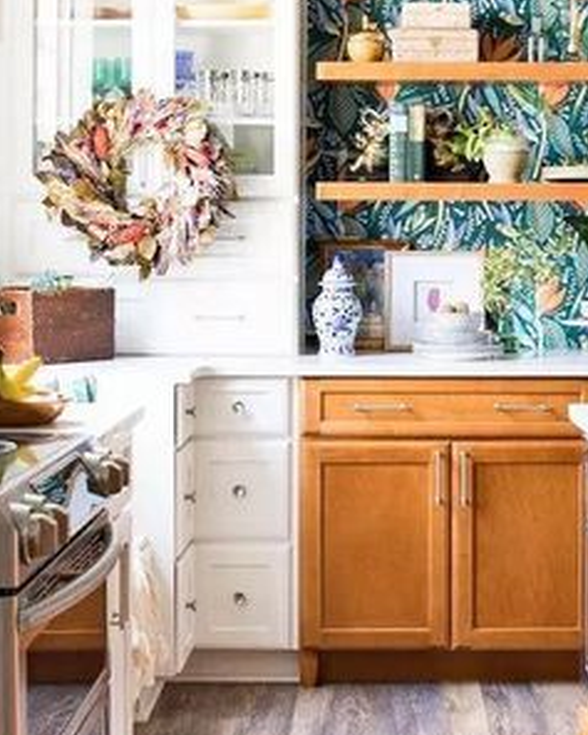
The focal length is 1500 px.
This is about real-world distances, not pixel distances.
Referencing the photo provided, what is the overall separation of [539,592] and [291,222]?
1360 mm

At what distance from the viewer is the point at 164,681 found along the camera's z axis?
14.1 feet

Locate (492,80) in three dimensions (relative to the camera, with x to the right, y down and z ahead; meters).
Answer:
(0.63, -0.90, 4.69)

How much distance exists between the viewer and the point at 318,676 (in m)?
4.37

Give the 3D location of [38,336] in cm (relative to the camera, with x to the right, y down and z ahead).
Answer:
(-73, -9, 436)

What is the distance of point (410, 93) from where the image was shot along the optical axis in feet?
15.9

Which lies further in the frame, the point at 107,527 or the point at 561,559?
the point at 561,559

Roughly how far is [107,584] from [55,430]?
0.93ft

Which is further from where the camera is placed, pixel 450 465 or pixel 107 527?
pixel 450 465

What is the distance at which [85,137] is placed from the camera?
177 inches

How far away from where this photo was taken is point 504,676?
4368 millimetres

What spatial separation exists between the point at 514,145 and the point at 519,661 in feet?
5.17

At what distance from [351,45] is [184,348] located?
1.09 m

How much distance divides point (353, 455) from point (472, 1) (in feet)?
5.36

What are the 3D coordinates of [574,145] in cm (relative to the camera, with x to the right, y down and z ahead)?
(92, -73, 486)

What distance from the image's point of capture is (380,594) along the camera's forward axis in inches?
168

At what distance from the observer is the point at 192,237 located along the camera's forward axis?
4.50 meters

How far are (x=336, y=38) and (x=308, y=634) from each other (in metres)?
1.93

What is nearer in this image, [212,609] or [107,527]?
[107,527]

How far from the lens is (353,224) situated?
4.93 m

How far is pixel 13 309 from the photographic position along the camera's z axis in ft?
14.2
